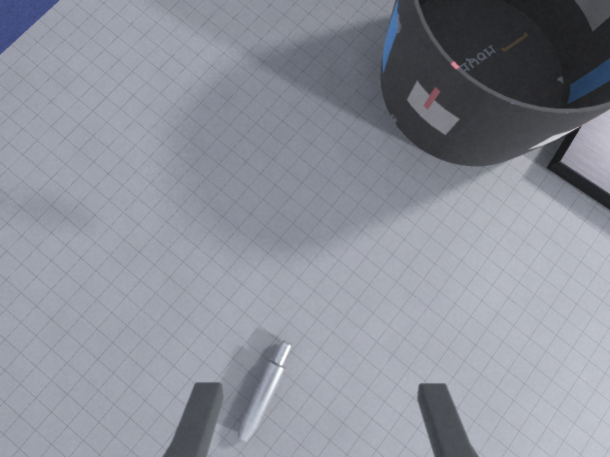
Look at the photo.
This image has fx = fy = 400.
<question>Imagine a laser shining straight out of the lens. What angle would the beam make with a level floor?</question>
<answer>roughly 79°</answer>
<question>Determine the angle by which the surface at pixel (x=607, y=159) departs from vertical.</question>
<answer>roughly 90°</answer>
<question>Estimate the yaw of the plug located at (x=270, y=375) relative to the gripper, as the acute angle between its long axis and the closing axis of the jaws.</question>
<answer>roughly 65°</answer>
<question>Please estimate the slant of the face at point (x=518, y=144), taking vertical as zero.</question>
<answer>roughly 2°</answer>
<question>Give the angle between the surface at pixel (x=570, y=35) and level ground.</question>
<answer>roughly 85°</answer>
